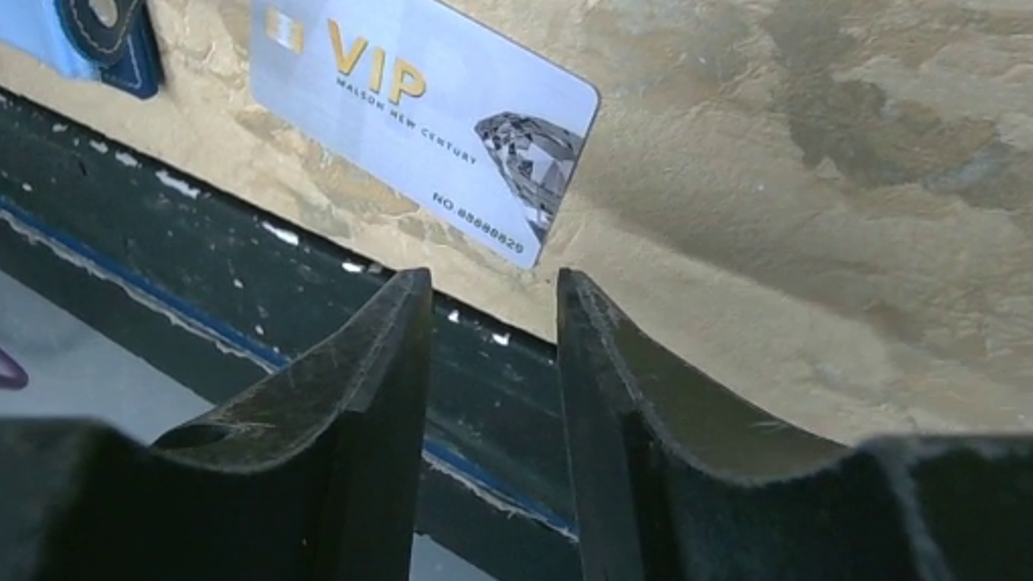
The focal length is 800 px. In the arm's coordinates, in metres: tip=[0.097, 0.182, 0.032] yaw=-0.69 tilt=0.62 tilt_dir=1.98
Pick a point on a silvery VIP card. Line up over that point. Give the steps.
Silvery VIP card: pixel (474, 128)
Going straight down, the gripper lands at: (561, 214)
Offset right in the image ≈ -0.021 m
Offset up in the image ≈ 0.014 m
Image right, in the arm's axes = (cos(yaw), sin(yaw)) = (cos(-0.69), sin(-0.69)) = (0.771, -0.637)
Image up, in the arm's axes = (-sin(yaw), cos(yaw)) = (0.637, 0.771)
Move = offset right × image right + offset up × image up = -0.021 × (0.771, -0.637) + 0.014 × (0.637, 0.771) = (-0.007, 0.024) m
Goal = tip + move = (0.097, 0.182) + (-0.007, 0.024) = (0.090, 0.206) m
Length of the move = √((-0.007)² + 0.024²) = 0.025 m
Lined up already (within 0.02 m)? 0.025 ≥ 0.02, so no
